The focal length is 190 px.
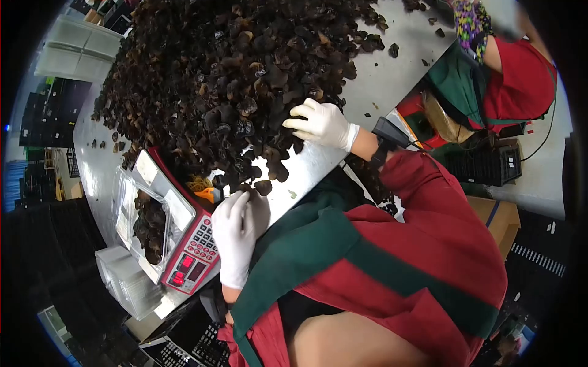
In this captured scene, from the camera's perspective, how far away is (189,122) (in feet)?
1.339

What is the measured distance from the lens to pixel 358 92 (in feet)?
1.289

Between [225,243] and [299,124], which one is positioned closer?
[225,243]

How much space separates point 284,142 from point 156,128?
1.243 feet

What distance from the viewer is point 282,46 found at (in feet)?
1.111

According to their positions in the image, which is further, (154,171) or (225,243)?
(154,171)

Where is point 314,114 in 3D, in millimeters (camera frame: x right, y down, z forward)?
(43, -118, 326)

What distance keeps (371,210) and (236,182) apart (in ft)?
0.952

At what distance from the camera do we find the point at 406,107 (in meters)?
0.841

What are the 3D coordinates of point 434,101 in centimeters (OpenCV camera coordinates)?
(61.5, -33.4, 57.8)

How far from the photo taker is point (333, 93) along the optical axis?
37.8 cm

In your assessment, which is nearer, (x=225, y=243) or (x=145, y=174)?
(x=225, y=243)

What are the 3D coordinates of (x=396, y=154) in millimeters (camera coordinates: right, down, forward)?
(195, -46, 308)

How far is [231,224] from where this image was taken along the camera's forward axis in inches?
11.49

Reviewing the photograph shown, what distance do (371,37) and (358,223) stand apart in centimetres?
49.1

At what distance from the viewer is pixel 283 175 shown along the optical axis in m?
0.412

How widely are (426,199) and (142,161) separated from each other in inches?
22.76

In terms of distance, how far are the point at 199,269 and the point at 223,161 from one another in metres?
0.280

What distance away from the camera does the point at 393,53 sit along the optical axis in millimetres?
367

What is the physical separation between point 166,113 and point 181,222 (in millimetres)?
318

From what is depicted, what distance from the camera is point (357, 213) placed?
278 mm
